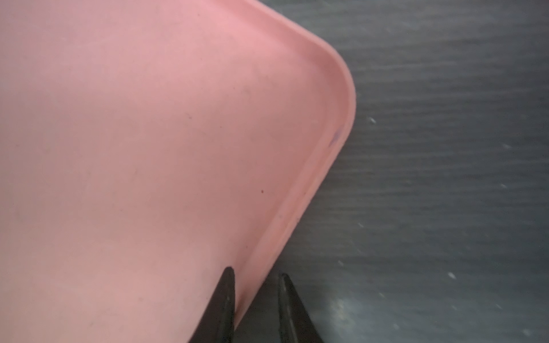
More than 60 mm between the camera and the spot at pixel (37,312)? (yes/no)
yes
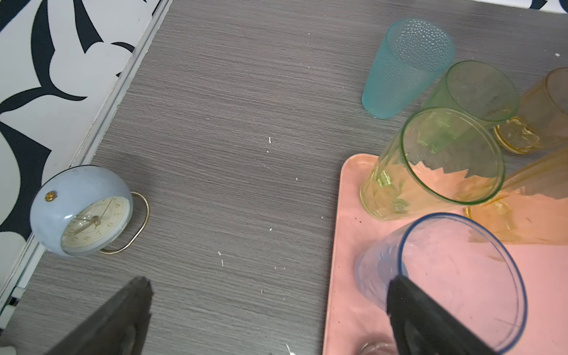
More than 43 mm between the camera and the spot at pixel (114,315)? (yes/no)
yes
